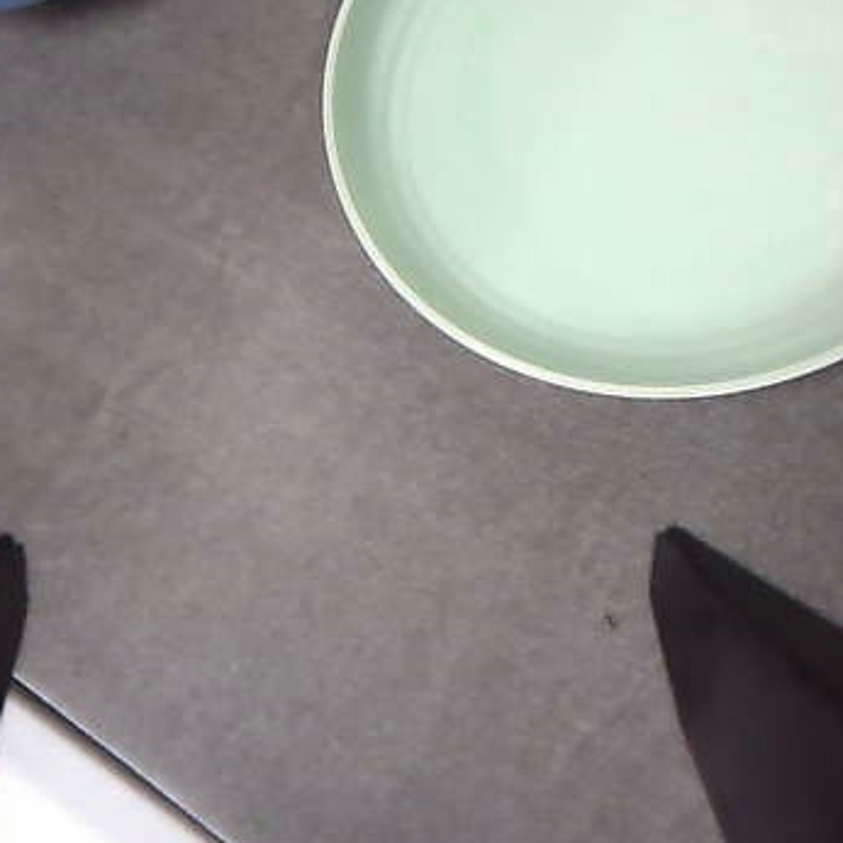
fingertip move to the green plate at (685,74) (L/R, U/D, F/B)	right by 10.8 centimetres; up by 1.5 centimetres; forward by 24.1 centimetres
